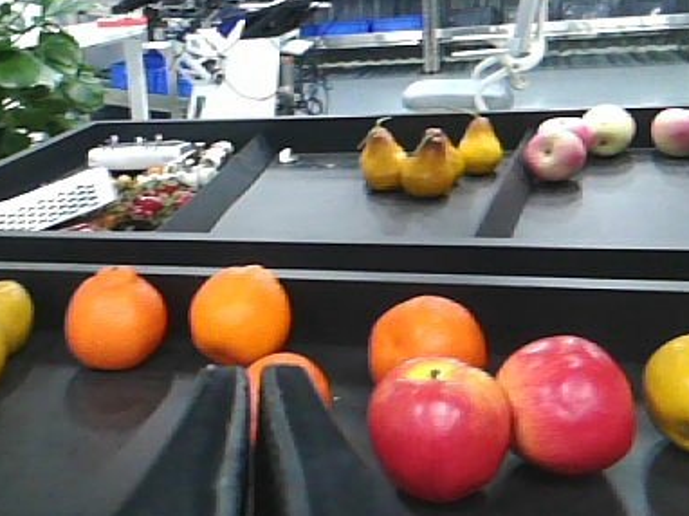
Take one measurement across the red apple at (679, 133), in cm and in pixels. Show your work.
Physical size ~ 7.3 cm
Endpoints: (679, 109), (679, 156)
Size in pixels = 156 - 109 = 47 px
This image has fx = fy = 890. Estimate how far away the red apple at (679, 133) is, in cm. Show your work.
Depth = focal length * physical size / size in pixels = 890 * 7.3 / 47 = 138.2 cm
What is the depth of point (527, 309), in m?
0.798
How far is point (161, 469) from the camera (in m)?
0.087
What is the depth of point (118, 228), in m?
1.275
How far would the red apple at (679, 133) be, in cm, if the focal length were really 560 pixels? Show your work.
Depth = focal length * physical size / size in pixels = 560 * 7.3 / 47 = 87.0 cm
